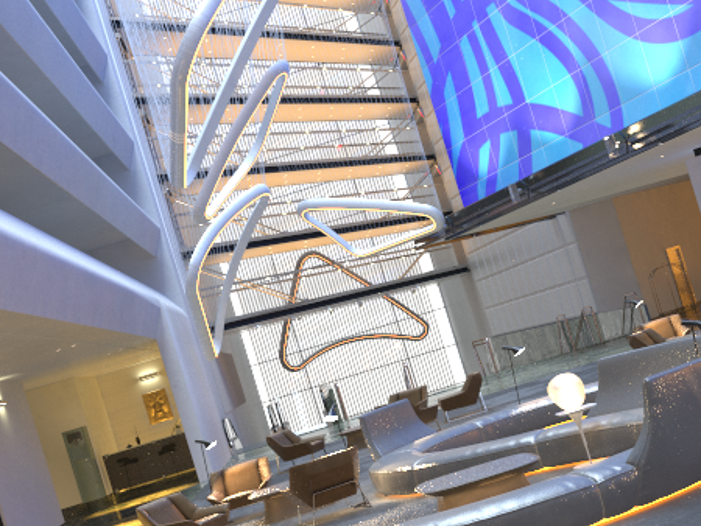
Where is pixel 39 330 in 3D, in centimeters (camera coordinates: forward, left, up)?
(1974, 448, -98)

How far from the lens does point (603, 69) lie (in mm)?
33041

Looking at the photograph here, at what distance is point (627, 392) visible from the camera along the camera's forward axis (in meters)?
14.8

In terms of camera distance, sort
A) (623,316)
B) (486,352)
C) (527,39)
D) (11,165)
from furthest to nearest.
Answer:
(486,352) → (623,316) → (527,39) → (11,165)

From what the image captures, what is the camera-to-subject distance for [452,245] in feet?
197

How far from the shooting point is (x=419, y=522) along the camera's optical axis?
35.1ft

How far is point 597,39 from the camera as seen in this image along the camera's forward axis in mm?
32971

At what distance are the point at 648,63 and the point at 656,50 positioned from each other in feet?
1.44

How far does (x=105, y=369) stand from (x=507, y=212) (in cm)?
1236

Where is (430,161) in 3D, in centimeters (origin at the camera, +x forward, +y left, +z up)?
(6102, -350, 443)

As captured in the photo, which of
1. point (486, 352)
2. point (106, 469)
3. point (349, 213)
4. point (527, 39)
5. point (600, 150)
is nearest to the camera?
point (600, 150)

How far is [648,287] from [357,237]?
1384cm

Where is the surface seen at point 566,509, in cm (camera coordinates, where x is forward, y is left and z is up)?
(1046, -164, -188)

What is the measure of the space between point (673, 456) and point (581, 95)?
24.3 meters

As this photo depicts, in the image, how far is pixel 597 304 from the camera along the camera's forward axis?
152 feet

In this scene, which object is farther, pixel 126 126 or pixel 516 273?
pixel 516 273

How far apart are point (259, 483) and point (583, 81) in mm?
17498

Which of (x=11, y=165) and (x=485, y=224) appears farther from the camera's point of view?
(x=485, y=224)

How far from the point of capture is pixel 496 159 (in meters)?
39.1

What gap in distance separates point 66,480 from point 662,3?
20353mm

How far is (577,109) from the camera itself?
113 ft

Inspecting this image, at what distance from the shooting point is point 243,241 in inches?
1393

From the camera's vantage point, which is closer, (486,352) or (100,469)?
(100,469)
